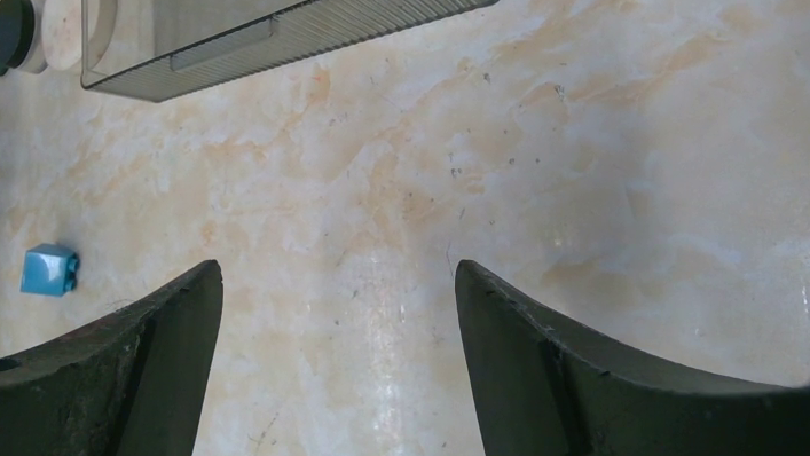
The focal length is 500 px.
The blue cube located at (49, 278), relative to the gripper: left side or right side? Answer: Left
